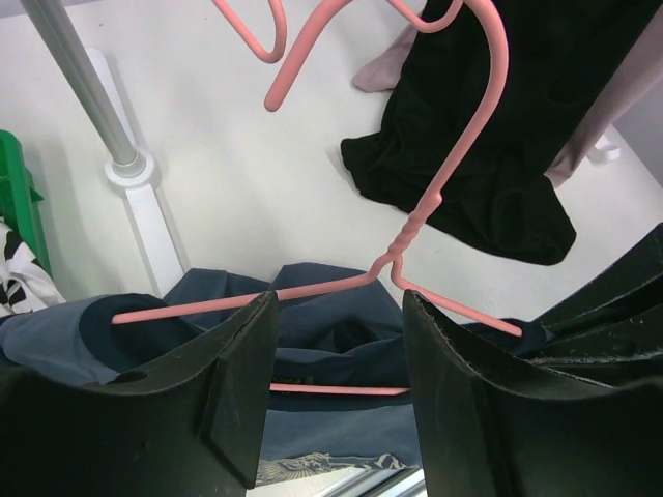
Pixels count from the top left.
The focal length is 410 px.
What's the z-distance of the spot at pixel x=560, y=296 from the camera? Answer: It's roughly 52cm from the lens.
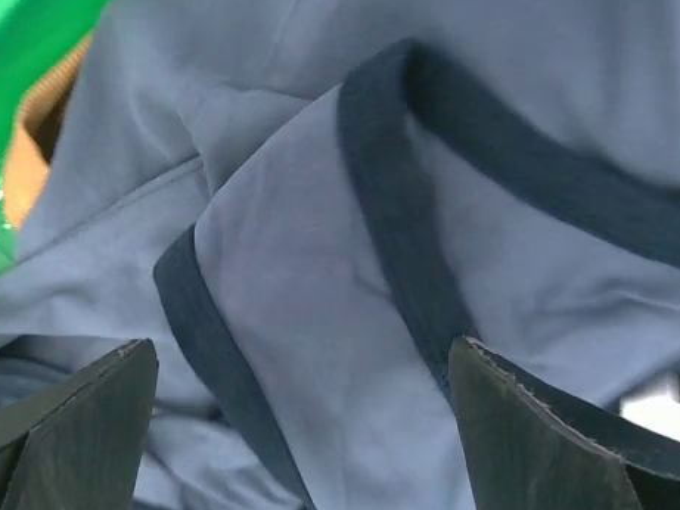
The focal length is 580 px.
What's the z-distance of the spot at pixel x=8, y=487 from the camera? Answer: It's roughly 7cm from the lens.
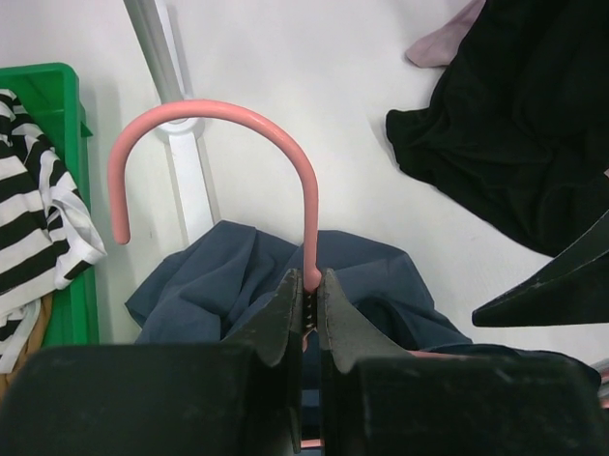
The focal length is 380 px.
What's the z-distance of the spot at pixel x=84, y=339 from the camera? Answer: It's roughly 32cm from the lens.
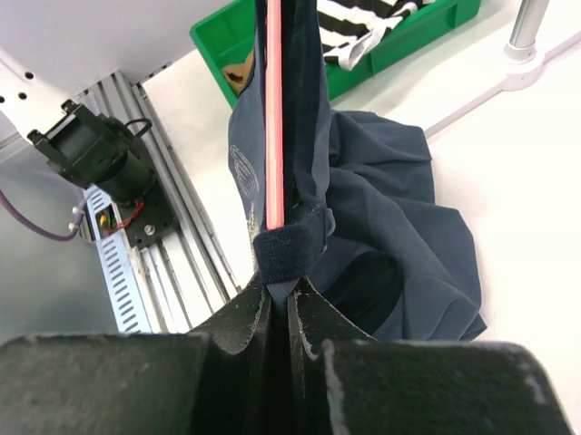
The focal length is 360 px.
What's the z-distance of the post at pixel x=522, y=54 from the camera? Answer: It's roughly 39cm from the lens.
